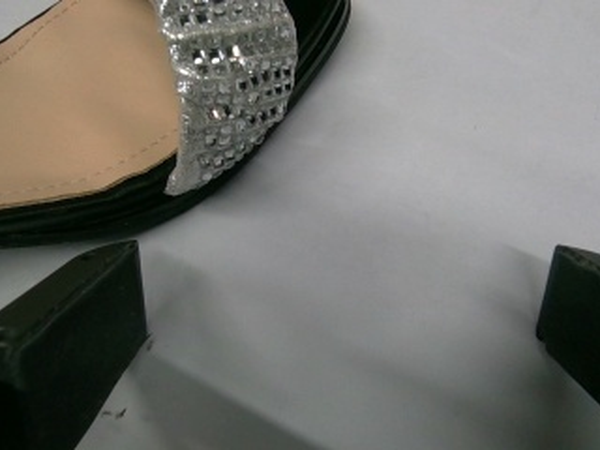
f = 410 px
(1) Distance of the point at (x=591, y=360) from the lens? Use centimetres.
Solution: The depth is 7.0 centimetres.
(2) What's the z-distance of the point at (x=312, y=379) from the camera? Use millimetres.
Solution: Its depth is about 94 millimetres.
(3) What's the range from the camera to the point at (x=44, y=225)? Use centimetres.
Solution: About 9.8 centimetres.
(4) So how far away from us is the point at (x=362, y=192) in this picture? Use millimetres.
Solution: Roughly 116 millimetres.
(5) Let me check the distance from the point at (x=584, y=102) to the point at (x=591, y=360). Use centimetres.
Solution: It comes to 9.6 centimetres.
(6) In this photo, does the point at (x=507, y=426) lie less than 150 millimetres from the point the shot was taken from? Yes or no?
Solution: yes
